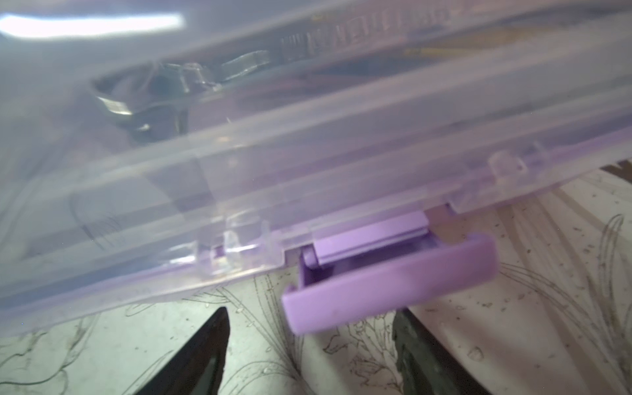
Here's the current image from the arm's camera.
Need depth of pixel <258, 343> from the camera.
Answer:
The depth is 4.7 inches.
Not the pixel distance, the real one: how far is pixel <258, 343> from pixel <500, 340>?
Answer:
That's roughly 4.7 inches.
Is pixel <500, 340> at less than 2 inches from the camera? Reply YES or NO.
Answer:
NO.
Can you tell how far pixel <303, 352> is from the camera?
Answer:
That's 4.5 inches.
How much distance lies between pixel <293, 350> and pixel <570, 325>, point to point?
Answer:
I get 5.2 inches.
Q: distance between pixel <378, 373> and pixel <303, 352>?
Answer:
~1.5 inches
